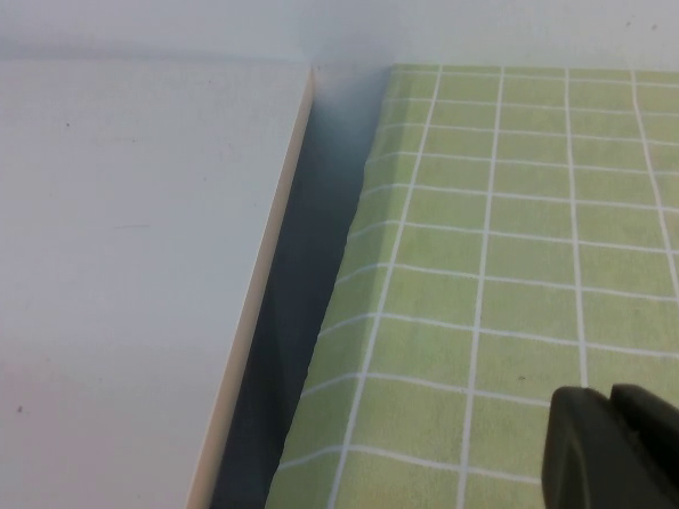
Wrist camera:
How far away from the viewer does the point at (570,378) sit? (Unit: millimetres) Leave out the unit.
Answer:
306
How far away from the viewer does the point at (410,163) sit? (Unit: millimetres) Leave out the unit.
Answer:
452
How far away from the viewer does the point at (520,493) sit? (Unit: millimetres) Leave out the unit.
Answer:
262
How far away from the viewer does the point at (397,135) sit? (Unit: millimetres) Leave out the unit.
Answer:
484
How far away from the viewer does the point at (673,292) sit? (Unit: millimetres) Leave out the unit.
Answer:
349
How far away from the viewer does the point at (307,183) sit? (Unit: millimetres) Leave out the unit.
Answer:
653
